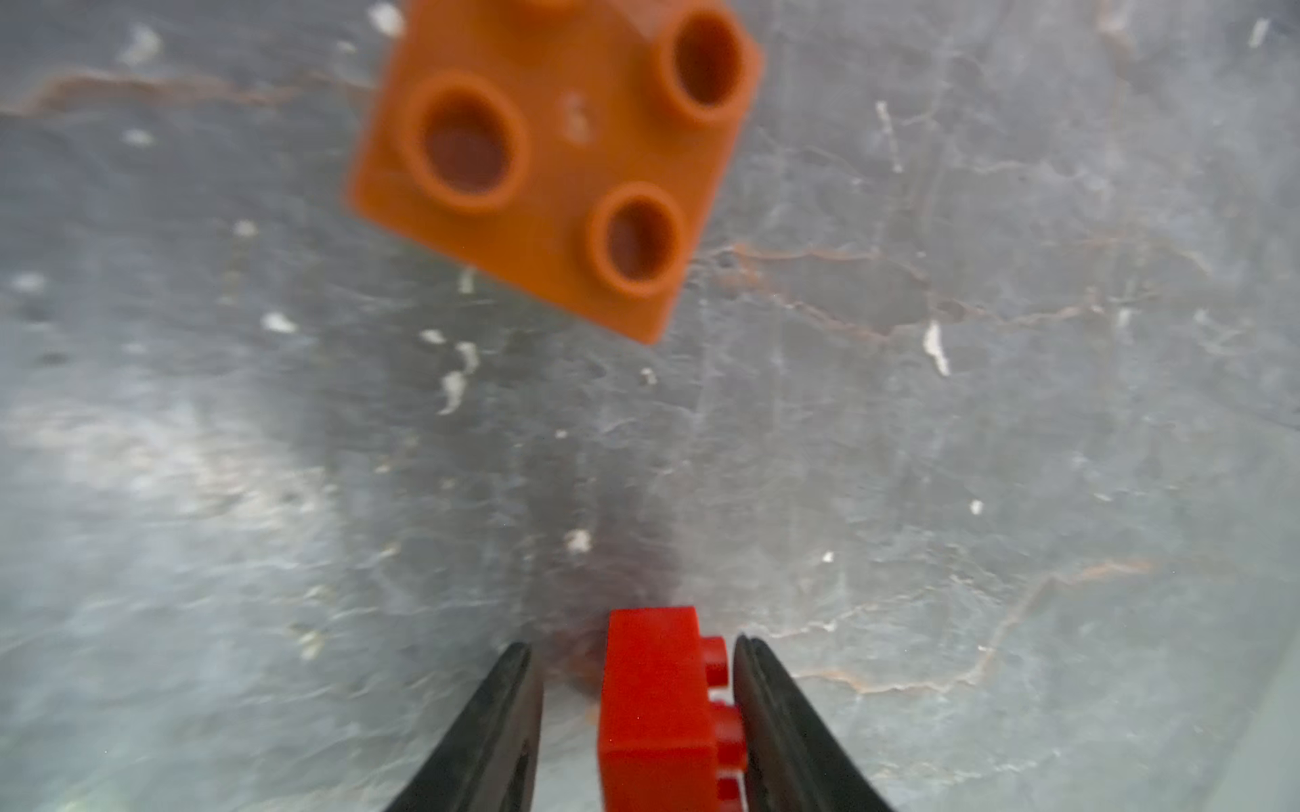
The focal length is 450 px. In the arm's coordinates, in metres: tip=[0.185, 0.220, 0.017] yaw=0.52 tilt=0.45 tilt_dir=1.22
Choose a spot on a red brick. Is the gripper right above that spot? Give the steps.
Red brick: pixel (655, 708)
Where the gripper would land: (639, 663)
Gap right in the image ≈ -0.004 m
Gap up in the image ≈ 0.007 m (as if seen from straight overhead; perspective puts the point's pixel below the landing spot)
Image right, in the arm's axes = (cos(yaw), sin(yaw)) = (cos(0.52), sin(0.52)) = (0.868, 0.497)
Image up, in the arm's axes = (-sin(yaw), cos(yaw)) = (-0.497, 0.868)
Move = gap right × image right + gap up × image up = -0.004 × (0.868, 0.497) + 0.007 × (-0.497, 0.868) = (-0.007, 0.004) m
Goal = tip + move = (0.185, 0.220) + (-0.007, 0.004) = (0.178, 0.224) m
Distance to move = √((-0.007)² + 0.004²) = 0.008 m
Lined up (within 0.02 m)? 0.008 < 0.02, so yes
